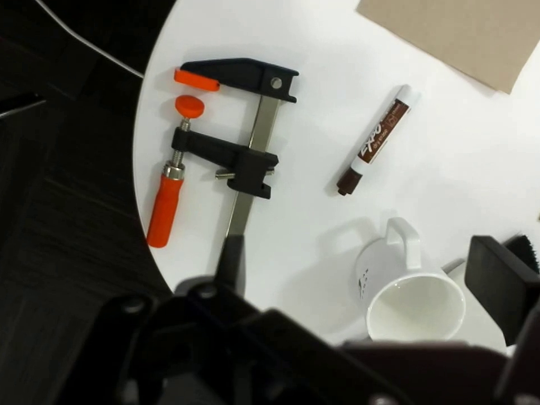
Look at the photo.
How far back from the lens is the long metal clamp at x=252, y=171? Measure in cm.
About 38.5 cm.
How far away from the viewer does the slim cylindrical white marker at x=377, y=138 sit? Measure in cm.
About 38.4 cm.
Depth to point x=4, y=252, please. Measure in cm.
About 121.3 cm.
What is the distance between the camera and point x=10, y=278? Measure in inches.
About 49.3 in.
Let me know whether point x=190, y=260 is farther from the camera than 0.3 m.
Yes.
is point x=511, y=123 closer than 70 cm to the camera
Yes.
